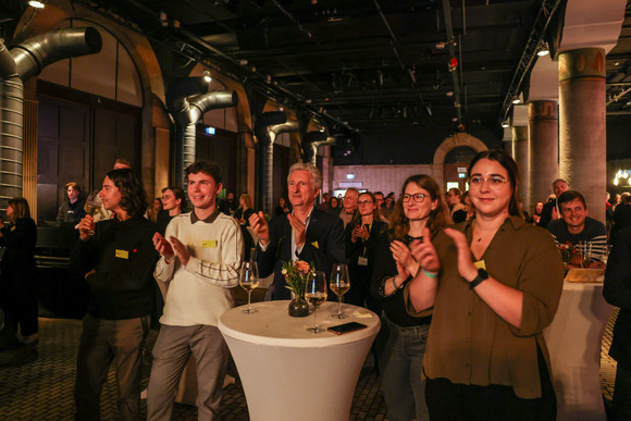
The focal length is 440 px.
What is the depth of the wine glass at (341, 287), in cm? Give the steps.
Opposite edges: (340, 263), (340, 319)
True span ≈ 25.4 cm
Span in the image = 319 − 263 = 56 px
Depth = focal length × true span ÷ span in the image = 440 × 25.4 ÷ 56 = 199.6 cm
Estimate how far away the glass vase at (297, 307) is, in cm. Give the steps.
Opposite edges: (288, 307), (309, 307)
True span ≈ 10.5 cm
Span in the image = 309 − 288 = 21 px
Depth = focal length × true span ÷ span in the image = 440 × 10.5 ÷ 21 = 220.0 cm
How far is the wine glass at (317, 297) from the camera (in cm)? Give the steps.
Opposite edges: (314, 268), (314, 333)
True span ≈ 28.6 cm
Span in the image = 333 − 268 = 65 px
Depth = focal length × true span ÷ span in the image = 440 × 28.6 ÷ 65 = 193.6 cm
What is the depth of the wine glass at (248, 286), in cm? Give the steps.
Opposite edges: (248, 261), (248, 313)
True span ≈ 25.3 cm
Span in the image = 313 − 261 = 52 px
Depth = focal length × true span ÷ span in the image = 440 × 25.3 ÷ 52 = 214.1 cm
